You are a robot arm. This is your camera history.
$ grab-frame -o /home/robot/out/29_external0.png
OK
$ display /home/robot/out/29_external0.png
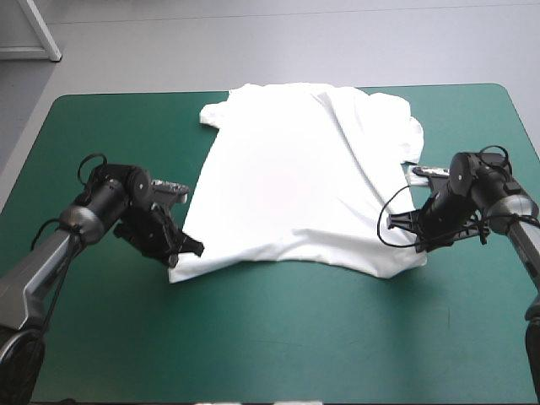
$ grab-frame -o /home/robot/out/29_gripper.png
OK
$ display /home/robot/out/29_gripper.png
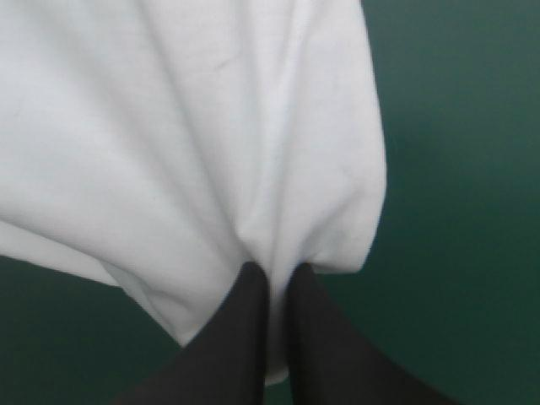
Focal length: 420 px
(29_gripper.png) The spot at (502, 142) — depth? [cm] 15.5
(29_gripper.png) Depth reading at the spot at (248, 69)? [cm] 13.1
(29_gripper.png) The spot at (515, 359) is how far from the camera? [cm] 18.4
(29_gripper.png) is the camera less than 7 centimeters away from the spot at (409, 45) No
